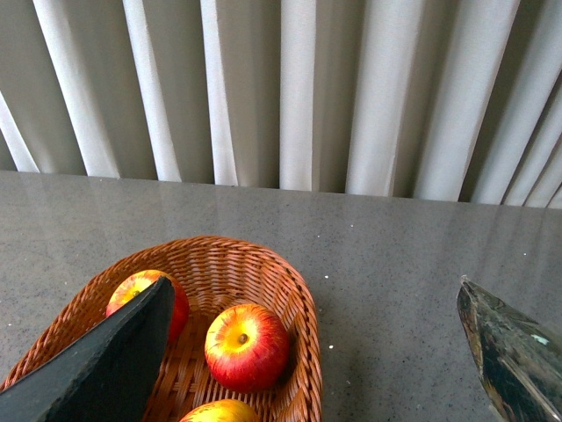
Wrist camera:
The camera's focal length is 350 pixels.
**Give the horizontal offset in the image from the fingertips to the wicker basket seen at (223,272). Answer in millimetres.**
left 76 mm

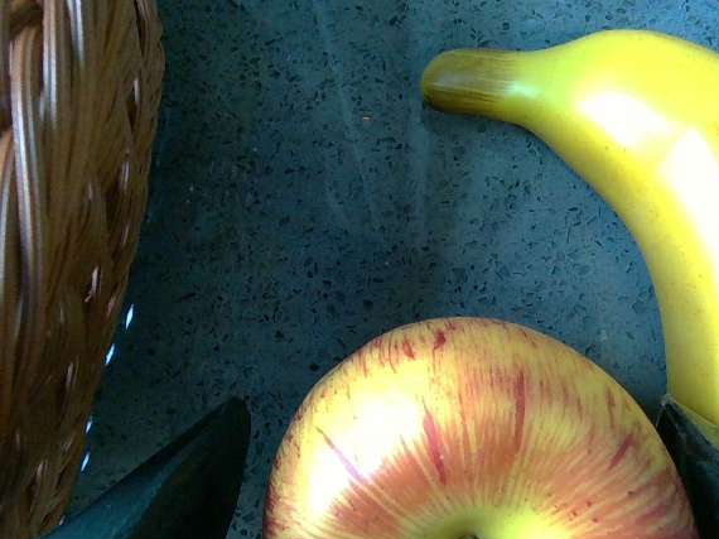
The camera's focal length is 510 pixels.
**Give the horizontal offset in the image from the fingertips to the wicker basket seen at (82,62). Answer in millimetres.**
left 52 mm

